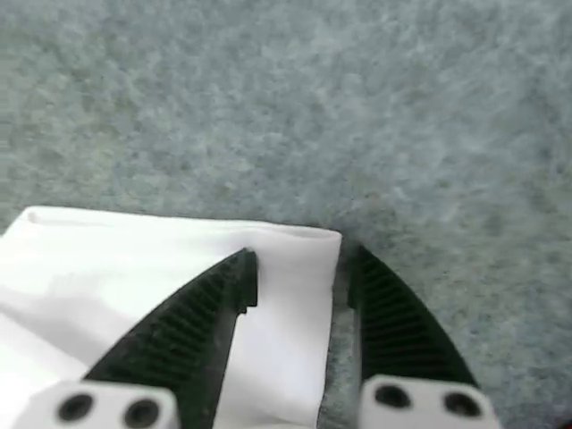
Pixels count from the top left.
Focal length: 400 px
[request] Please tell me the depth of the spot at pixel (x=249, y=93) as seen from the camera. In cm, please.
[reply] 9.9 centimeters
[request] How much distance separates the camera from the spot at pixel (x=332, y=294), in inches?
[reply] 5.0 inches
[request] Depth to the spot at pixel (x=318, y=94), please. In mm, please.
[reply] 99 millimeters
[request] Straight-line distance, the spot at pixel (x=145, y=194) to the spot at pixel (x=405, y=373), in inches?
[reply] 3.1 inches
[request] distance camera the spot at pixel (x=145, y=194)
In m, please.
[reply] 0.114 meters
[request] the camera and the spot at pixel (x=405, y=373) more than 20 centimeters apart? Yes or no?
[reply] No
